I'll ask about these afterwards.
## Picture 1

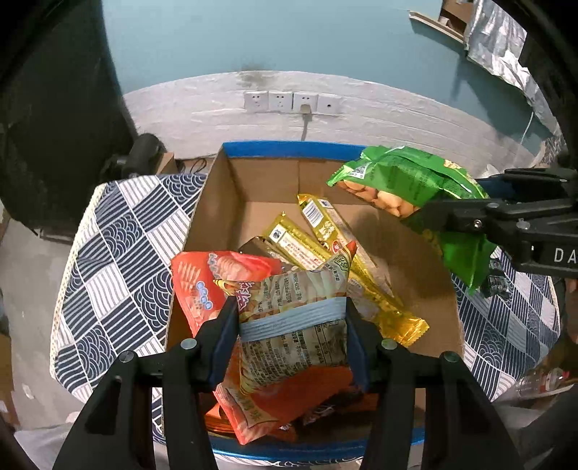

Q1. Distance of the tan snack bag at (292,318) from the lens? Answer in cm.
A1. 9.2 cm

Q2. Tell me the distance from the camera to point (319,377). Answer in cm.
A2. 13.8 cm

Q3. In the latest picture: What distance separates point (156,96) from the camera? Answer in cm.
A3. 59.0 cm

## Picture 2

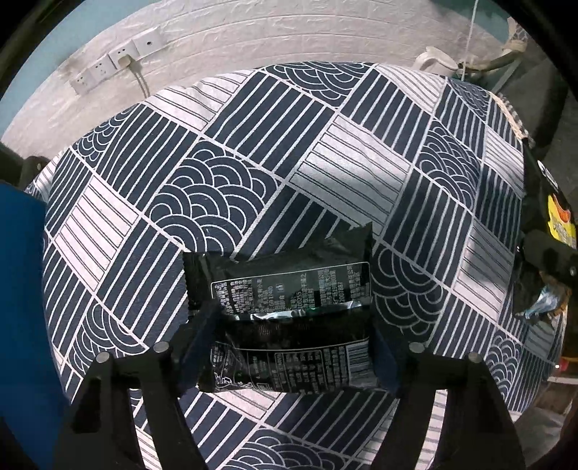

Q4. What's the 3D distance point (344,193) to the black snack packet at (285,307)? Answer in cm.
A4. 8.7 cm

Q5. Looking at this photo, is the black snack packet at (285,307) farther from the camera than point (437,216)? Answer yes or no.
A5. no

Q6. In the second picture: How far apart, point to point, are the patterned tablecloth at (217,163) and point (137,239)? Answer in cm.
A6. 7.7 cm

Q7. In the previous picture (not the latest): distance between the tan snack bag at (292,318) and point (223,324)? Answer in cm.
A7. 3.0 cm

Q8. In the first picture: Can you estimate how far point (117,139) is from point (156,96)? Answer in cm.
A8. 22.6 cm

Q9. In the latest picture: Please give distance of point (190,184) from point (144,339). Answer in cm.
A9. 11.0 cm

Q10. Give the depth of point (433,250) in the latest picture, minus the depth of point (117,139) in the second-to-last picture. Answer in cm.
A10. -46.9 cm

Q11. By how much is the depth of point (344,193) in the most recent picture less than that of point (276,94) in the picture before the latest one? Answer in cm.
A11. 49.6 cm

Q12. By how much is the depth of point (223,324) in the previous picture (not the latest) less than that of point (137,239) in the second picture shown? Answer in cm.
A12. 4.0 cm

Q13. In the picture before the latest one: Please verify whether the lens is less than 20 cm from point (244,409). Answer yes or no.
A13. yes

